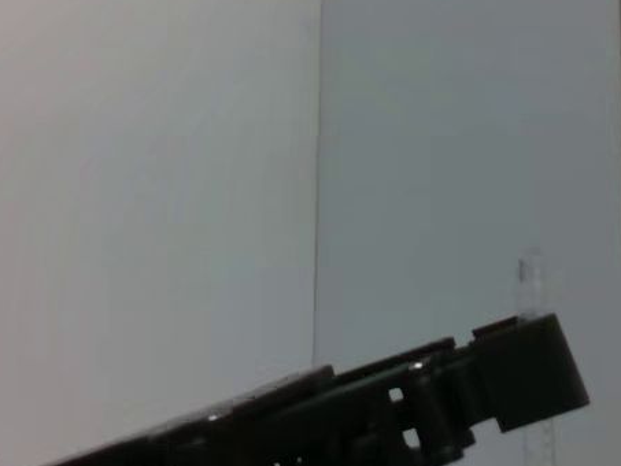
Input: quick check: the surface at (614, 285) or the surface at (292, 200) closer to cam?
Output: The surface at (614, 285).
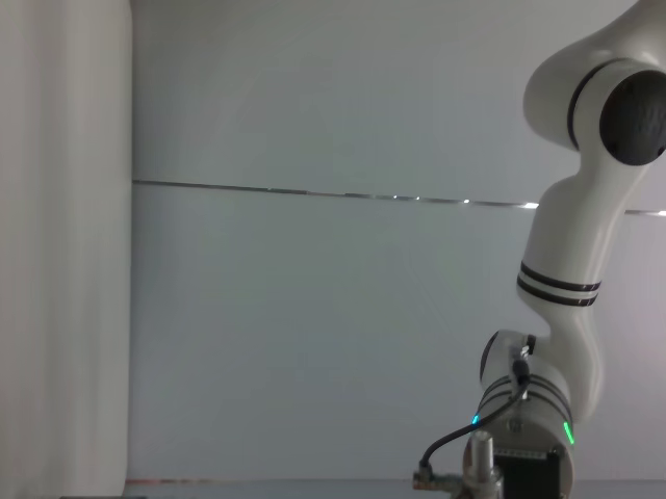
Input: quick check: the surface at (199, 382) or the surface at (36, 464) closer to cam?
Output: The surface at (36, 464).
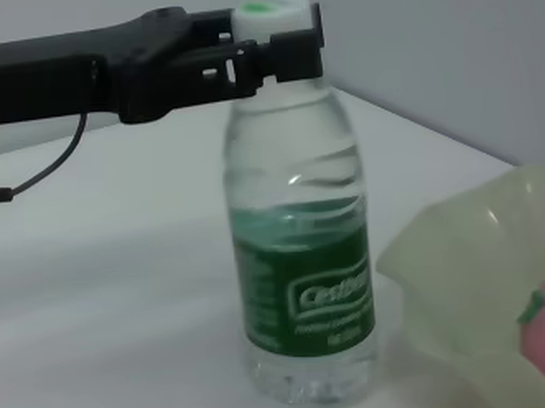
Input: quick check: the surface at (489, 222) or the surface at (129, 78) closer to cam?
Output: The surface at (129, 78).
